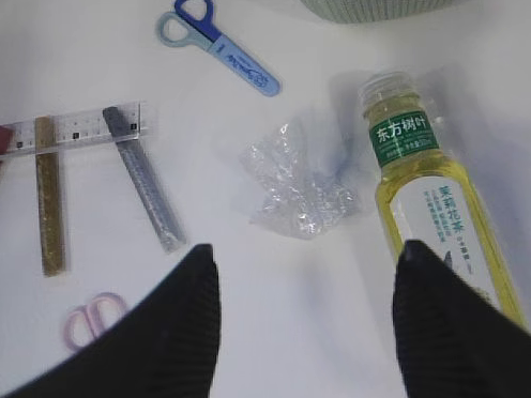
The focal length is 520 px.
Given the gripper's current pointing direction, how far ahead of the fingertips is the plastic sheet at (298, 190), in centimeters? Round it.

~24 cm

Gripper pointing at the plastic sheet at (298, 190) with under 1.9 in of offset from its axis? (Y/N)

N

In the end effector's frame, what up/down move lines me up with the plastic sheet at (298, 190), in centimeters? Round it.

12 cm down

